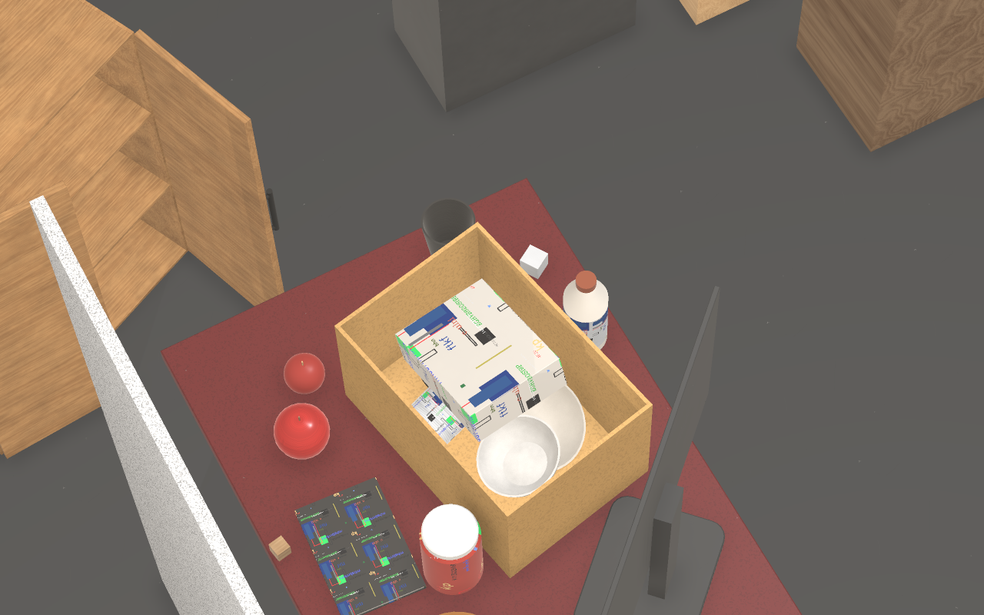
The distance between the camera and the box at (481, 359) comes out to 12.2 feet.
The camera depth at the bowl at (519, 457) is 12.4 feet.
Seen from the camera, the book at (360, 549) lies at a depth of 12.5 feet.
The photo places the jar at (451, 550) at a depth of 12.0 feet.
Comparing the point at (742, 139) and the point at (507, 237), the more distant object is the point at (742, 139).
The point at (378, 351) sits 12.7 feet from the camera.
